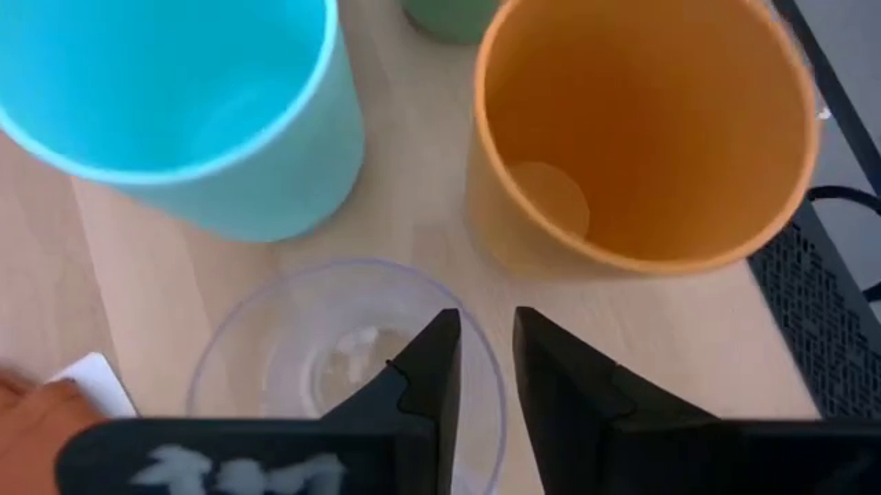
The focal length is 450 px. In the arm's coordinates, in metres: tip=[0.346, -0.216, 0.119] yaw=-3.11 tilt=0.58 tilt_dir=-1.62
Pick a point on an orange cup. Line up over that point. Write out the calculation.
Orange cup: pixel (640, 167)
Going straight down, the gripper lands at: (458, 335)
Gap right in the image ≈ 0.060 m
Gap up in the image ≈ 0.056 m
Image right, in the arm's axes = (cos(yaw), sin(yaw)) = (cos(-3.11), sin(-3.11)) = (-1.000, -0.032)
Image up, in the arm's axes = (-sin(yaw), cos(yaw)) = (0.032, -1.000)
Move = gap right × image right + gap up × image up = 0.060 × (-1.000, -0.032) + 0.056 × (0.032, -1.000) = (-0.058, -0.058) m
Target = tip + move = (0.346, -0.216) + (-0.058, -0.058) = (0.288, -0.274) m
Length of the move = √((-0.058)² + (-0.058)²) = 0.082 m
Lined up before the move (within 0.02 m)? 0.082 ≥ 0.02, so no
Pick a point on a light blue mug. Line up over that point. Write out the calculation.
Light blue mug: pixel (182, 98)
Going straight down, the gripper lands at: (458, 335)
Gap right in the image ≈ -0.112 m
Gap up in the image ≈ 0.092 m
Image right, in the arm's axes = (cos(yaw), sin(yaw)) = (cos(-3.11), sin(-3.11)) = (-1.000, -0.032)
Image up, in the arm's axes = (-sin(yaw), cos(yaw)) = (0.032, -1.000)
Move = gap right × image right + gap up × image up = -0.112 × (-1.000, -0.032) + 0.092 × (0.032, -1.000) = (0.115, -0.088) m
Target = tip + move = (0.346, -0.216) + (0.115, -0.088) = (0.461, -0.304) m
Length of the move = √(0.115² + (-0.088)²) = 0.145 m
Lined up before the move (within 0.02 m)? 0.145 ≥ 0.02, so no
